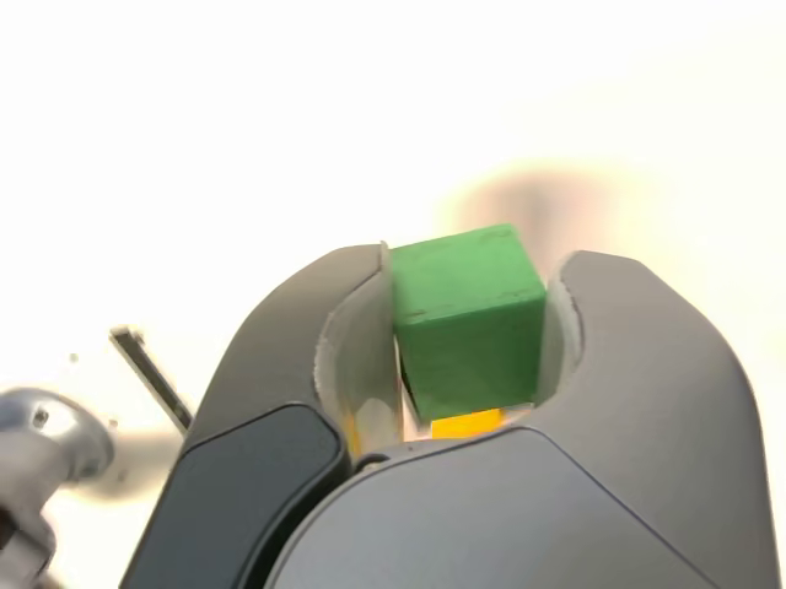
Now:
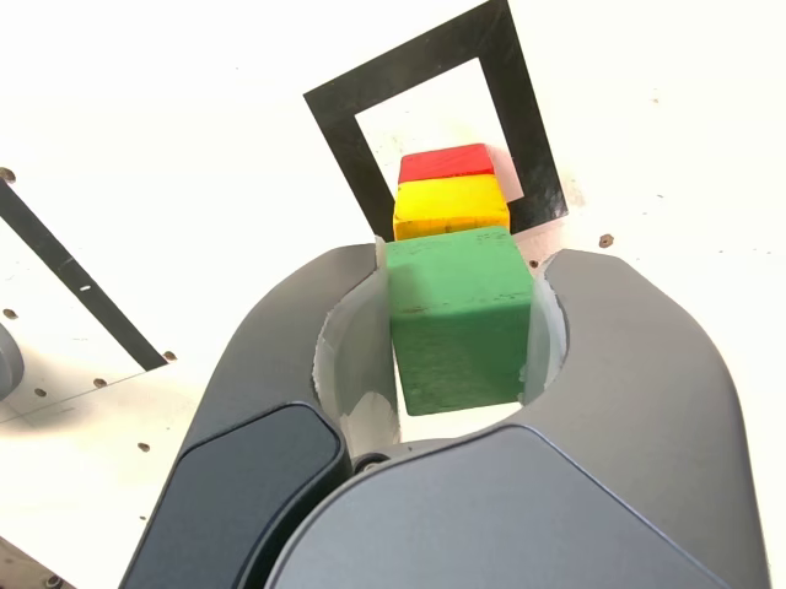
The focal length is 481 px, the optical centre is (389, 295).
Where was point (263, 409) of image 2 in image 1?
on the gripper
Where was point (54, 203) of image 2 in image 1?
[169, 357]
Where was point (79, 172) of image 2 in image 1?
[193, 341]
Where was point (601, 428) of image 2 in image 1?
on the gripper
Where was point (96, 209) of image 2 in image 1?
[200, 364]
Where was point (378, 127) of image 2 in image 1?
hidden
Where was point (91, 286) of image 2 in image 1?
[183, 411]
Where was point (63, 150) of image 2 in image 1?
[184, 327]
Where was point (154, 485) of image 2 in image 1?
hidden
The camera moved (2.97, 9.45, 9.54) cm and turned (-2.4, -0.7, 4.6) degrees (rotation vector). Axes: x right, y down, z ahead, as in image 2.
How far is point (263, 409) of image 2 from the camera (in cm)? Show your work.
Same point in image 1: it moves with the camera, so can't triangulate
Estimated depth: about 7.4 cm
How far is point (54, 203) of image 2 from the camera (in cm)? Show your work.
Same point in image 1: (169, 357)
Lens distortion: small
Corrected for the turn = (169, 357) rotated by (2.4, 0.7, -4.6) degrees = (182, 353)
Parallax in y = 353 - 203 = 150 px
Pixels from centre = 353 - 295 = 58 px
Depth = (focal length * move down - pixels from centre * move ahead) / parallax = (481 * 9.45 - 58 * 9.54) / 150 = (4545.45 - 553.32) / 150 = 3992.13 / 150 = 26.6 cm
